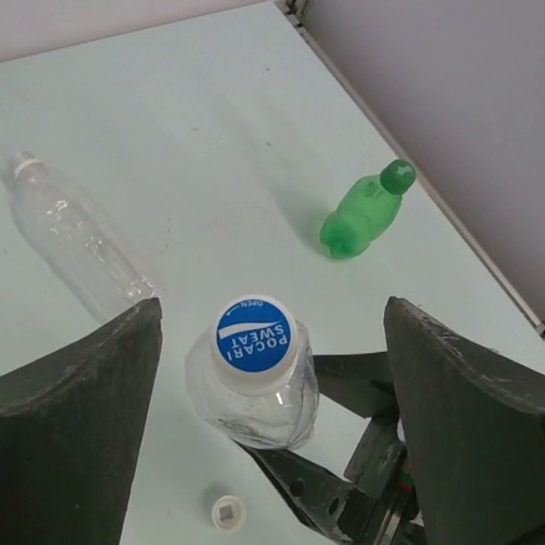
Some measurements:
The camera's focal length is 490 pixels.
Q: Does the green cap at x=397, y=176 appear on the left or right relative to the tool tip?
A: right
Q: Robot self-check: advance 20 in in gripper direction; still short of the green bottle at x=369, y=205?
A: no
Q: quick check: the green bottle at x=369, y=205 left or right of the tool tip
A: right
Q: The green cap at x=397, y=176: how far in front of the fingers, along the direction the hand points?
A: about 28 cm
